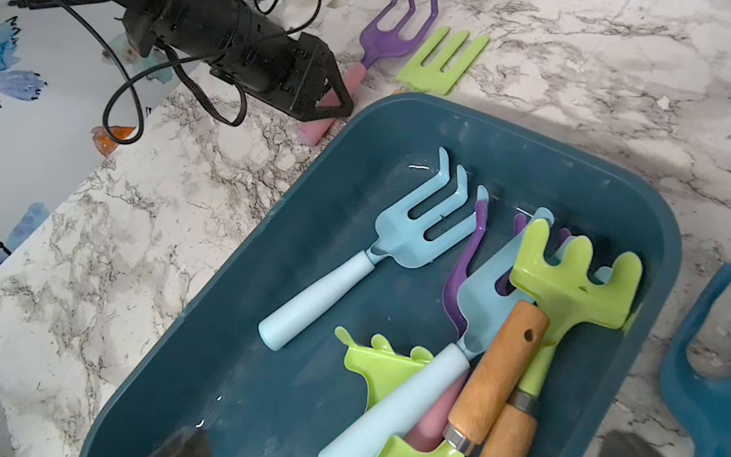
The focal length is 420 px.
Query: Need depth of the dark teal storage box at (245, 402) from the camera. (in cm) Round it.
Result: 33
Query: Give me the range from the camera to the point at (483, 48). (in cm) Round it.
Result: 43
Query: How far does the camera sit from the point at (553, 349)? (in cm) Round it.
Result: 25
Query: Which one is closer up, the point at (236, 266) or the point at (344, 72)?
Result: point at (236, 266)
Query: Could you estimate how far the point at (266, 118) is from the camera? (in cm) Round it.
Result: 51
